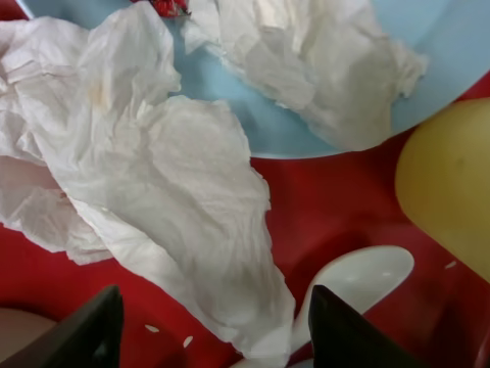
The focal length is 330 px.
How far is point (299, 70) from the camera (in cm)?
8.6
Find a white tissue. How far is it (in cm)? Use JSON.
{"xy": [47, 141], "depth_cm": 8.2}
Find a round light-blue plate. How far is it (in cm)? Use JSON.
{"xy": [464, 32], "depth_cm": 11.7}
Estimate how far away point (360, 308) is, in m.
0.148
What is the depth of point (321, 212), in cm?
14.1
